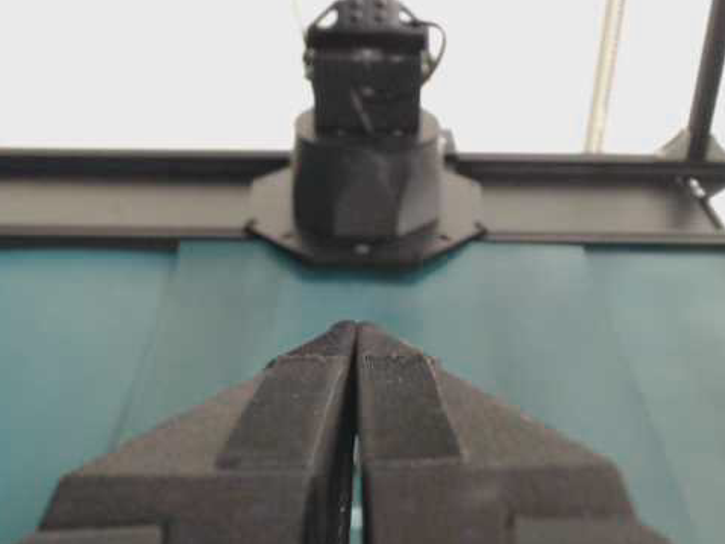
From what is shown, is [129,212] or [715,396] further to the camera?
[129,212]

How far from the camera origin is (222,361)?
628mm

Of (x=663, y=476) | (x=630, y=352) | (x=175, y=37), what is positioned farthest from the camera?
(x=175, y=37)

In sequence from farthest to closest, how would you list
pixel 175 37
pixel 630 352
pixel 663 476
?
pixel 175 37
pixel 630 352
pixel 663 476

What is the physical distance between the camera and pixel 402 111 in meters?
0.70

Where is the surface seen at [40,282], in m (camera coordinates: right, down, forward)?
(-0.244, 0.008, 0.736)

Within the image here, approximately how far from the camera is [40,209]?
84.3 centimetres

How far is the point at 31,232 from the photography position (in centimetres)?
78.3

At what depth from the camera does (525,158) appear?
0.92 meters

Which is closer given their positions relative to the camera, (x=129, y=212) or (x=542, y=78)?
(x=129, y=212)

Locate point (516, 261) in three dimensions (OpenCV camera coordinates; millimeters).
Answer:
(121, -8, 755)

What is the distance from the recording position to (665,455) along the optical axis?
550 mm

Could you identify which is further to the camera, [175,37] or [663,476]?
[175,37]

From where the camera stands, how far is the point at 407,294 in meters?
0.71

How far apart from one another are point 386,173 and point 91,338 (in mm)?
242

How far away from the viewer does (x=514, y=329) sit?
665mm

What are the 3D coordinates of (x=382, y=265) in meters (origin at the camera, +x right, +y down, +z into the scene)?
(0.016, -0.005, 0.733)

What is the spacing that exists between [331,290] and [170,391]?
0.16 metres

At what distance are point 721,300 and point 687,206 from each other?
16.5 cm

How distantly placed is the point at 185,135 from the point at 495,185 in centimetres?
46.0

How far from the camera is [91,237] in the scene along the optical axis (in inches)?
30.83

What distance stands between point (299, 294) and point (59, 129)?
2.040 feet

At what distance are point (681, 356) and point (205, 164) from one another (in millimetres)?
479
